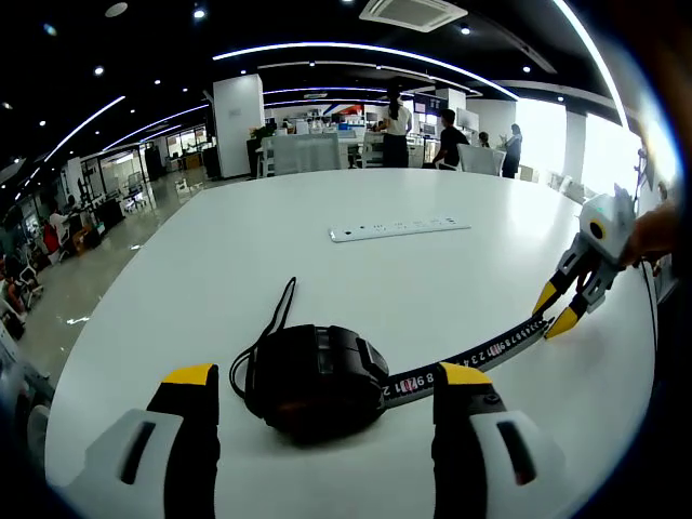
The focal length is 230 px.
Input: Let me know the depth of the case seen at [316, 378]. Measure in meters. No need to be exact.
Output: Around 0.10m.
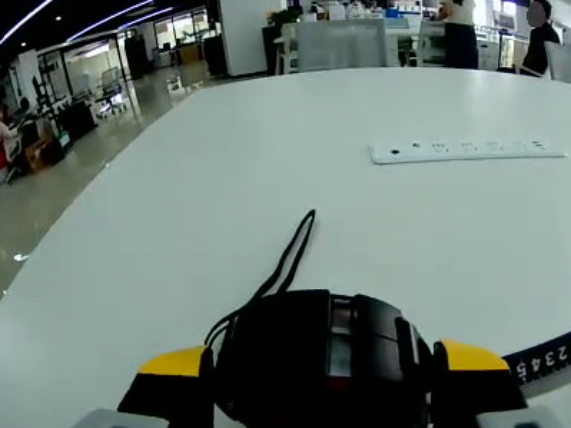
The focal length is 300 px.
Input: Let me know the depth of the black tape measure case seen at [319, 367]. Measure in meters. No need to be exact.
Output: Around 0.08m.
